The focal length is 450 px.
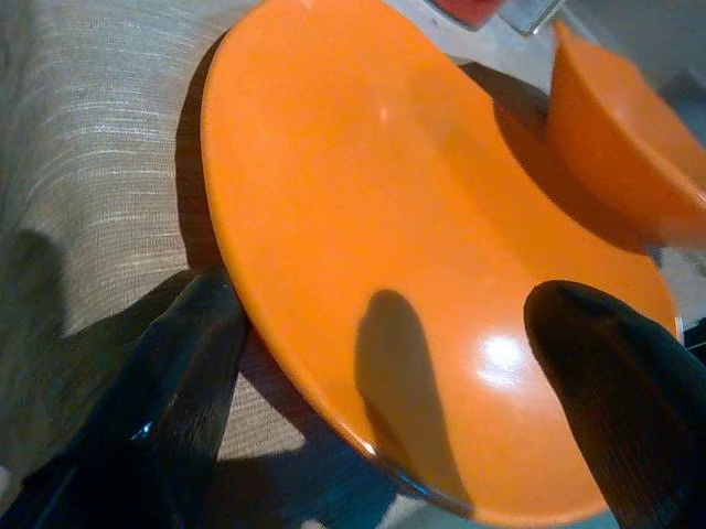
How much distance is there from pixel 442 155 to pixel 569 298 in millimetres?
122

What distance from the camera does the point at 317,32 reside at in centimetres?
17.5

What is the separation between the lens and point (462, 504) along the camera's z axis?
3.90 inches

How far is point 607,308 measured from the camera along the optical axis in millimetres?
80

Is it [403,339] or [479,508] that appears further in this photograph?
[403,339]

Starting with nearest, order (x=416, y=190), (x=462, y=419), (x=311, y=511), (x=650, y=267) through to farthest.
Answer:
(x=311, y=511) < (x=462, y=419) < (x=416, y=190) < (x=650, y=267)

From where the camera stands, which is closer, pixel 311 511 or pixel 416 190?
pixel 311 511

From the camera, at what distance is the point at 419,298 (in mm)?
138

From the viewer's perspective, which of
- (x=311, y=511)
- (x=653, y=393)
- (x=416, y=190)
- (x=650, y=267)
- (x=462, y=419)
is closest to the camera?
(x=653, y=393)

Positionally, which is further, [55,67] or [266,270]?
[55,67]

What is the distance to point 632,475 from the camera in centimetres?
7.0

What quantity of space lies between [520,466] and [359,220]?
8.2cm

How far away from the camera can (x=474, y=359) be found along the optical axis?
0.136 metres

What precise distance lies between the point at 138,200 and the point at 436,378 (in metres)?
0.090

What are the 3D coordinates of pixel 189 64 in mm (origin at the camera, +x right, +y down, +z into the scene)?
(-55, -66, 146)

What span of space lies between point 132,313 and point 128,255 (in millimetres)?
15

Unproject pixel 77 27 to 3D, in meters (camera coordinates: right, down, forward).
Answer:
(-0.085, -0.073, 0.135)

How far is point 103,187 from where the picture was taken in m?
0.110

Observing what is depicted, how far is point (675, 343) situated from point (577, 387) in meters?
0.020

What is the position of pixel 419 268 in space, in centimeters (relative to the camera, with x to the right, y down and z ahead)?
(2.0, 0.1, 14.6)

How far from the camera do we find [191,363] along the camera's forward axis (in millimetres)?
68

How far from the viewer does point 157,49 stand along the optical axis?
0.472 ft

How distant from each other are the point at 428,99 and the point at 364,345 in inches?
5.71
